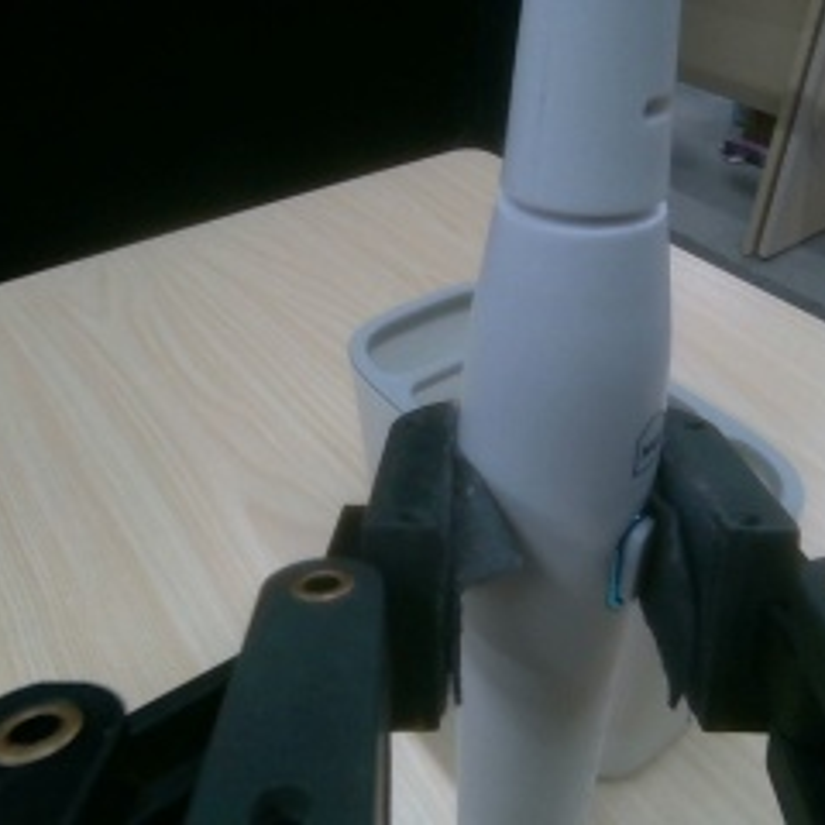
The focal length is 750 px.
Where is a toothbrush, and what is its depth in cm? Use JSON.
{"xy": [568, 414], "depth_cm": 8.2}
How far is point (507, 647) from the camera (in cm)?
10.5
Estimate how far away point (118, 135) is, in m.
0.587
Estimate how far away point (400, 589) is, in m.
0.074
